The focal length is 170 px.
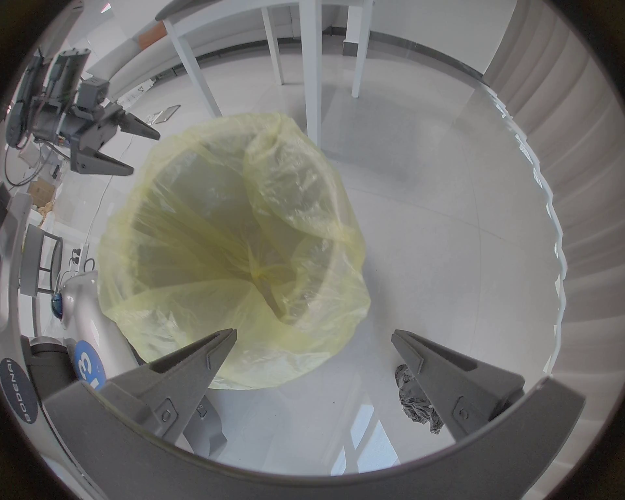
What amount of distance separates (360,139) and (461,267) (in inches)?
16.88

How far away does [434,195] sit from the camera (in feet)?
1.193

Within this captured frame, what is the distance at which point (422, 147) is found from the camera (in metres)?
0.402

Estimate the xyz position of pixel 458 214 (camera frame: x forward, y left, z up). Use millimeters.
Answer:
(349, -389, 95)

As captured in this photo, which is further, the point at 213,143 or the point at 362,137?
the point at 362,137

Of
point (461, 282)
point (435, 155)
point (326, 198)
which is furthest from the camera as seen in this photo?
point (435, 155)

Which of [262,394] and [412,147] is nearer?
[262,394]

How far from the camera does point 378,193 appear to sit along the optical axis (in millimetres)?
372

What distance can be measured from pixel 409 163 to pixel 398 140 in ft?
0.297

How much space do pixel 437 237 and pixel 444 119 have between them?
21.17 inches

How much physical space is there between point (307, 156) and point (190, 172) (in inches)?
5.20

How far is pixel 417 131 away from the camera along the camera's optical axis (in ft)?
1.377

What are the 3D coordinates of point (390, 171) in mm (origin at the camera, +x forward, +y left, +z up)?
(385, -203, 202)

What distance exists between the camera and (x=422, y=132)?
418mm

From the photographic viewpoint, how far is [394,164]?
0.390 m

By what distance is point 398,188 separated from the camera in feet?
1.223

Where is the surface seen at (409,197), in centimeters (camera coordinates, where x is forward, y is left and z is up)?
(36.6, -24.1, 12.9)

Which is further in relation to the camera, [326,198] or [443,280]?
[443,280]

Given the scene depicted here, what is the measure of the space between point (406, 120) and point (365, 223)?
1.447ft

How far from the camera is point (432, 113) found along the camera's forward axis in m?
0.446

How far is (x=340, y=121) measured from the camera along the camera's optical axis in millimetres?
437

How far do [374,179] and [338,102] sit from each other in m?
0.356

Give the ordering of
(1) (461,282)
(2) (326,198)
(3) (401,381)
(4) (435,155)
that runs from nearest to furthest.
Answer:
1. (2) (326,198)
2. (3) (401,381)
3. (1) (461,282)
4. (4) (435,155)
